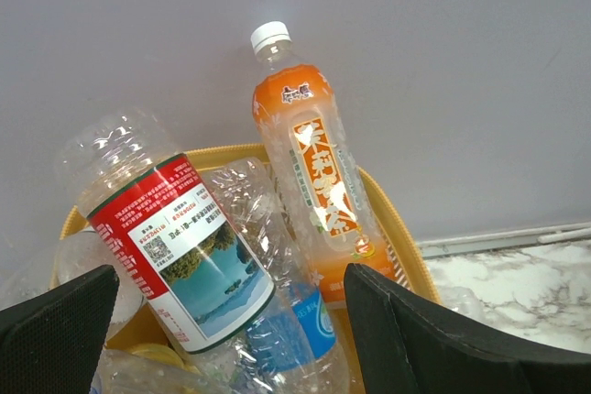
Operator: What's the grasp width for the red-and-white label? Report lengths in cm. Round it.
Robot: 5 cm
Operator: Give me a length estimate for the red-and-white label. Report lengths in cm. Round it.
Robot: 9 cm
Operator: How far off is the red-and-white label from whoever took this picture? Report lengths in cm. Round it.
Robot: 19 cm
